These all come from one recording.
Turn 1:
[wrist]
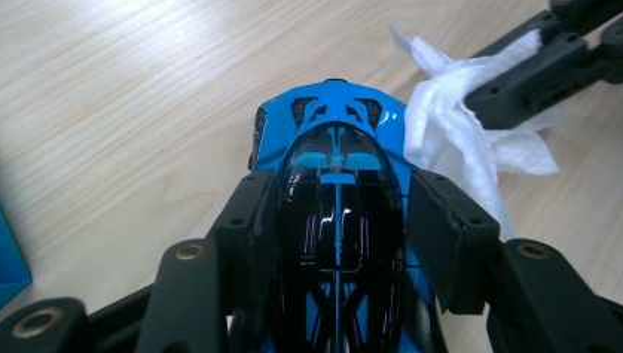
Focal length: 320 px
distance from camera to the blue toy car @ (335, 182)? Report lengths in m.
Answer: 0.106 meters.
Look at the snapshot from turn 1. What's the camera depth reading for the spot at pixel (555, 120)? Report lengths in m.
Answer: 0.149 meters.
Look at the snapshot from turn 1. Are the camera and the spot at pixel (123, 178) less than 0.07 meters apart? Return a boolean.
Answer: False
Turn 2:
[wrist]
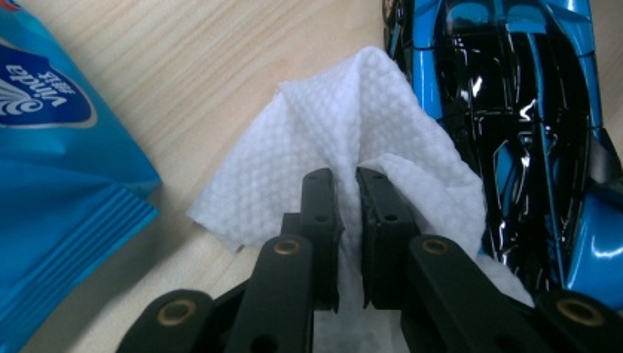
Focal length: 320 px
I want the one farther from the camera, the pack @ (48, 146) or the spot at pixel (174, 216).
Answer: The spot at pixel (174, 216).
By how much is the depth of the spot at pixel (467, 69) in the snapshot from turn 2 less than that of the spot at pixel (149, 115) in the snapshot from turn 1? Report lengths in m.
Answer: 0.063 meters.
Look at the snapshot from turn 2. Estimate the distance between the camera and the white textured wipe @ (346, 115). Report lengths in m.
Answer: 0.089 meters.
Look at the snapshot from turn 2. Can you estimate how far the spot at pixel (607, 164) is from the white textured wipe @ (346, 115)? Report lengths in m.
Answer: 0.078 meters.
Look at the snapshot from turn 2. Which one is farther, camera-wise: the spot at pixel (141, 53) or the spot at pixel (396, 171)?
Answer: The spot at pixel (141, 53).
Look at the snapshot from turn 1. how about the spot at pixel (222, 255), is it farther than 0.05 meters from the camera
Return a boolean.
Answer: True
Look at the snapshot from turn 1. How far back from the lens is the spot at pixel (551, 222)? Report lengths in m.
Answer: 0.136 meters.
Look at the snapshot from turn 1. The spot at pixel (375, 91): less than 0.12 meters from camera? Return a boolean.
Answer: False
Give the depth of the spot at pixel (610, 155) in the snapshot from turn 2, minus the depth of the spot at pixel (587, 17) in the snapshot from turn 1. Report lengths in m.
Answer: -0.021 meters.
